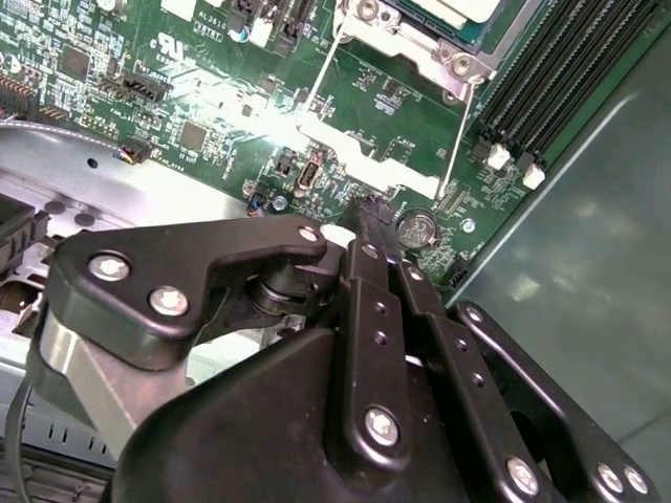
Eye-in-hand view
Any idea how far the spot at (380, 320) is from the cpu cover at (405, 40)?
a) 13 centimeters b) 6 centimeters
a
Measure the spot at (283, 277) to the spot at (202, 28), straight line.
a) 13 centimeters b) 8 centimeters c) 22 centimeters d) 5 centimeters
a
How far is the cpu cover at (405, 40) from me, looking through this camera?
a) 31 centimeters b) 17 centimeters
b
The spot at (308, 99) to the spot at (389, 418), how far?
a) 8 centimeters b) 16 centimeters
b
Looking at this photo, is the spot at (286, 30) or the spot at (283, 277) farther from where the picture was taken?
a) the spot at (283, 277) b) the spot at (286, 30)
b
